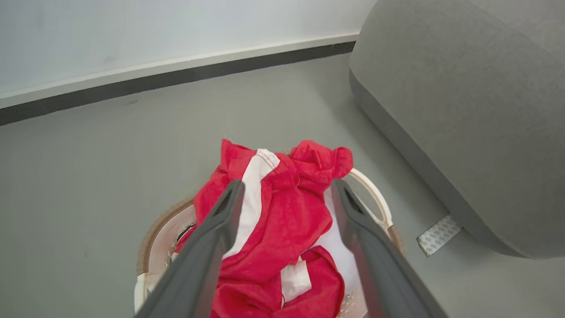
* **depth order point column 499, row 236 vs point column 400, row 299 - farther:** Point column 499, row 236.
* **distance between point column 308, row 85 and point column 259, row 227:** 20 inches.
* **depth offset point column 364, row 124 relative to point column 259, row 227:** 12 inches.
* **point column 308, row 85 distance to camera:** 26 inches.
* **point column 346, row 227 distance from viewpoint:** 3 inches.
* **point column 467, row 225 depth:** 16 inches.
